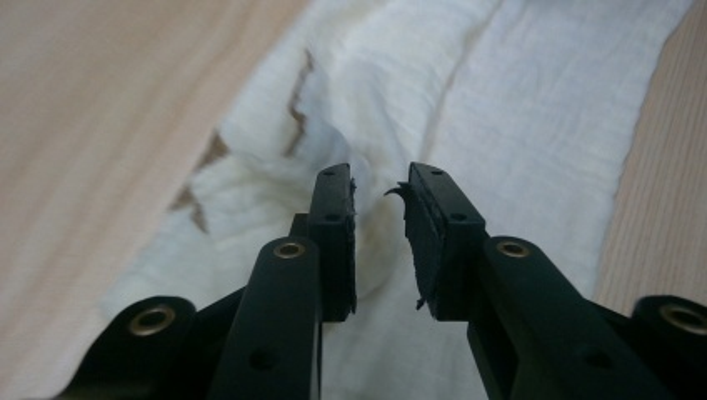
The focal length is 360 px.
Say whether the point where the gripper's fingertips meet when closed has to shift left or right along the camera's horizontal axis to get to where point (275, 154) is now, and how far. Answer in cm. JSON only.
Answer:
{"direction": "left", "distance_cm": 4.0}

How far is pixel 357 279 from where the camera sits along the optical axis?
0.381ft

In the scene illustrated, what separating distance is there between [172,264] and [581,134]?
0.168 meters

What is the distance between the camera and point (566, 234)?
0.134 metres

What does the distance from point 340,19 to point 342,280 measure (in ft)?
0.448

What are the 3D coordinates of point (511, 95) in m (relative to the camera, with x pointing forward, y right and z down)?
(0.156, 0.068, -0.045)

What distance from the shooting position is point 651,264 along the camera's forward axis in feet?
0.429

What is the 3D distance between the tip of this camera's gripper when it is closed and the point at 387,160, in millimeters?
26

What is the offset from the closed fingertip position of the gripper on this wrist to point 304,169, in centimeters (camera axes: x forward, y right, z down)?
(1.9, -2.8, -1.3)

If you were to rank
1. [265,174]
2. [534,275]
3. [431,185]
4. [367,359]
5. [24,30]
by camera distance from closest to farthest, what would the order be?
[534,275], [431,185], [367,359], [265,174], [24,30]

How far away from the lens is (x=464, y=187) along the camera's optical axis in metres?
0.140

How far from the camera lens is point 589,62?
0.540ft

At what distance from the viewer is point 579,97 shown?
15.7 cm

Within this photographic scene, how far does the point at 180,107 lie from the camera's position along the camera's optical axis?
0.150m

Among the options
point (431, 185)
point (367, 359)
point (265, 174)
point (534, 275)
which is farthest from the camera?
point (265, 174)

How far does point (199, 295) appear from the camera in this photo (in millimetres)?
123

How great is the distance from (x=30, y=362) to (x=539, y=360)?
147 millimetres

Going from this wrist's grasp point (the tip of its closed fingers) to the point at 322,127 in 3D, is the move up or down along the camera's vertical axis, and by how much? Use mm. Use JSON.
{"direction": "up", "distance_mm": 29}

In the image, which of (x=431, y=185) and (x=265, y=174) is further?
(x=265, y=174)

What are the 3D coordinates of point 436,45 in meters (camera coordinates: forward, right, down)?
(0.166, 0.038, -0.071)

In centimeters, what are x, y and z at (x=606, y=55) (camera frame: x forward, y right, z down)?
(16.6, 11.7, -6.7)

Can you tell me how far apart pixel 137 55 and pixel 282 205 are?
10.1 cm

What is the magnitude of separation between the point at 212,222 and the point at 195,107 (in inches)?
2.05

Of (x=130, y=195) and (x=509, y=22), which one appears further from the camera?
(x=509, y=22)

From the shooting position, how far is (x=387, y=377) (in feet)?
0.377

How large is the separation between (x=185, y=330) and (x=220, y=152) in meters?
0.098
